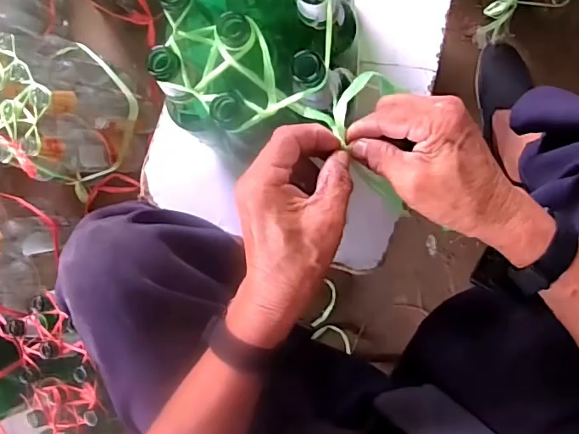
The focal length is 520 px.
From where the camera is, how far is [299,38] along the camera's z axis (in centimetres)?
49.3

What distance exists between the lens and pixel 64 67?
2.541 ft

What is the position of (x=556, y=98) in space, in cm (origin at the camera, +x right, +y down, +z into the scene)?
(28.9, -11.5, 49.9)

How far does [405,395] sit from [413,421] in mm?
37

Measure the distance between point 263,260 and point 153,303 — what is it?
10.0 centimetres

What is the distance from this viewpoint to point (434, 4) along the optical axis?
61.1 cm

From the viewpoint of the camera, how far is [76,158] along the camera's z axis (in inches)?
31.25

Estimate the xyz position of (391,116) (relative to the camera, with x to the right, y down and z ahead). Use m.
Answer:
(0.070, -0.066, 0.344)

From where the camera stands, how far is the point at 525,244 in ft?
1.072

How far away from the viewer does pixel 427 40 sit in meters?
0.619

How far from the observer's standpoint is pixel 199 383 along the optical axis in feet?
1.179

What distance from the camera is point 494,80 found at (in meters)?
0.760

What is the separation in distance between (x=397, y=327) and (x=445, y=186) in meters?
0.571

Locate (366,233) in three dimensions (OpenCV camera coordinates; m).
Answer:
(0.092, 0.021, 0.618)

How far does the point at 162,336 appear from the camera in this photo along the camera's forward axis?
39.7 cm
